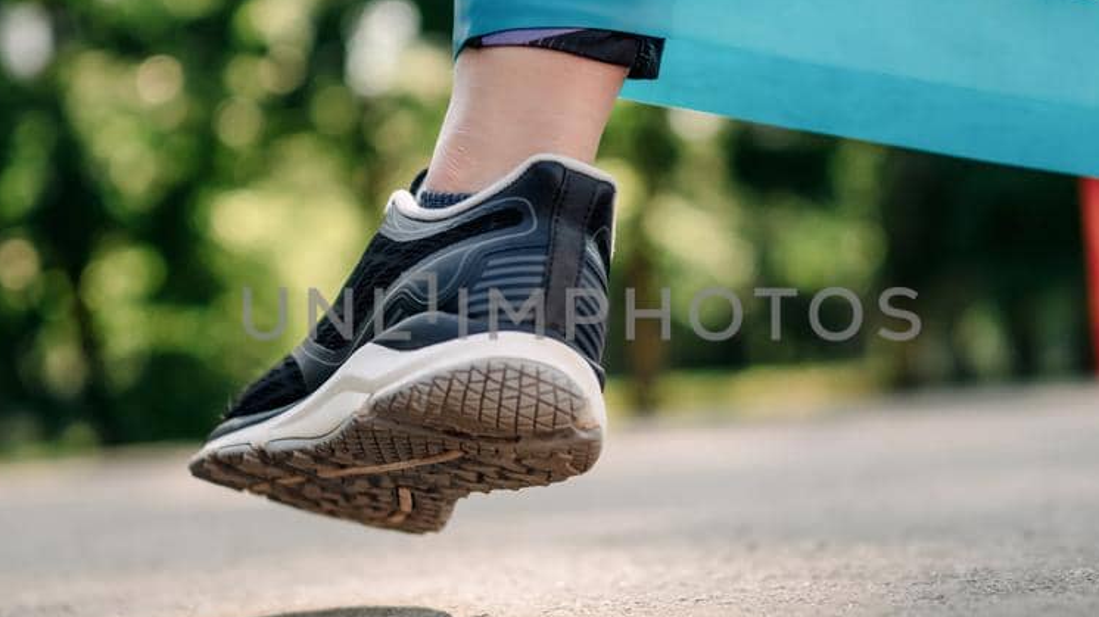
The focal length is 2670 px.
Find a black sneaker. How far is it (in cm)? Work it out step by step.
Position in the image: (442, 361)
Endpoints: (273, 498), (612, 220)
Span in the image = √((612 - 273)² + (498 - 220)²) = 438 px
Real span ≈ 15.7 cm
Distance from the camera = focal length · real span / span in the image = 2670 · 15.7 / 438 = 95.7 cm
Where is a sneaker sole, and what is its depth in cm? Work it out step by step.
Position in the image: (423, 433)
Endpoints: (193, 471), (598, 396)
Span in the image = √((598 - 193)² + (471 - 396)²) = 412 px
Real span ≈ 14.6 cm
Distance from the camera = focal length · real span / span in the image = 2670 · 14.6 / 412 = 94.6 cm
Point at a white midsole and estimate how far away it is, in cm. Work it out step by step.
Position in the image: (407, 370)
Endpoints: (209, 441), (576, 351)
Span in the image = √((576 - 209)² + (441 - 351)²) = 378 px
Real span ≈ 13.4 cm
Distance from the camera = focal length · real span / span in the image = 2670 · 13.4 / 378 = 94.7 cm
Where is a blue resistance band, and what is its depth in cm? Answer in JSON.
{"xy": [949, 56], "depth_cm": 98.8}
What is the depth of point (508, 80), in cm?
96.4
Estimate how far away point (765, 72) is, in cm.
98.8
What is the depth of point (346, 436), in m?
0.95
